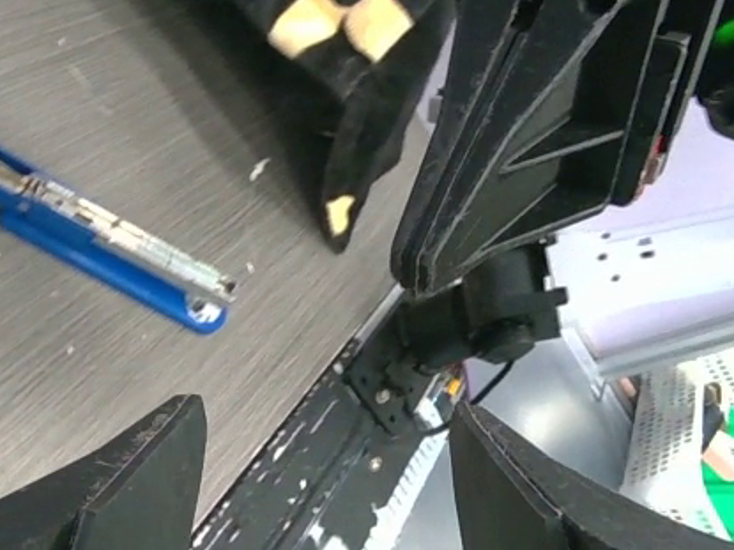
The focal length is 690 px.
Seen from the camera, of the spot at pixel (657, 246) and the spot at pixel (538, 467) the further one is the spot at pixel (657, 246).
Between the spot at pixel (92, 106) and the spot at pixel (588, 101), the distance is 35.6 centimetres.
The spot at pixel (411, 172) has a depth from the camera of 73.2 centimetres.
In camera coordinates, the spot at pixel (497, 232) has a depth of 19.5 centimetres.
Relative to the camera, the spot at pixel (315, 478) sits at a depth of 48.3 centimetres.
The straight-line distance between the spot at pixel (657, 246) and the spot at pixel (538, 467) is 43.7 centimetres.
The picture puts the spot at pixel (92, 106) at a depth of 45.8 centimetres.
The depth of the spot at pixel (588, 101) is 20.6 centimetres.
